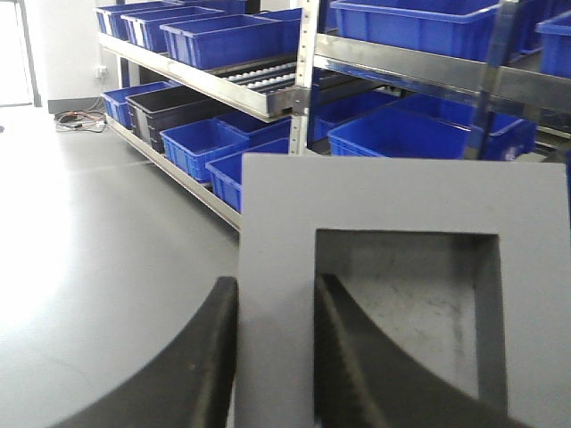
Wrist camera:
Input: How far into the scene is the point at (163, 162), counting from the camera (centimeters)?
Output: about 240.5cm
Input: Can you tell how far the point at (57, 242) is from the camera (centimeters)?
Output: about 200.3cm
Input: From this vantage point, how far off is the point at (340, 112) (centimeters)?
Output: about 200.1cm
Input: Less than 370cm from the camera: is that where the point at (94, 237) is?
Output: yes
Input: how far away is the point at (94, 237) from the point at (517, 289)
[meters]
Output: about 2.145m
